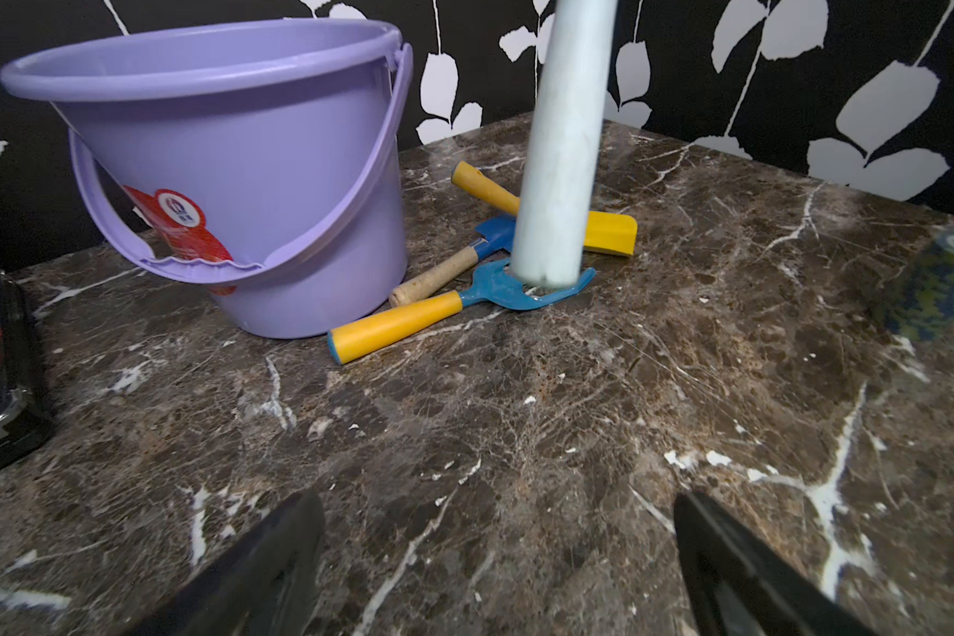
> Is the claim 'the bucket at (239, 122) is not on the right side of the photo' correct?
yes
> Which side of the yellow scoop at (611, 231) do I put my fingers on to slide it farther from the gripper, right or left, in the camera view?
left
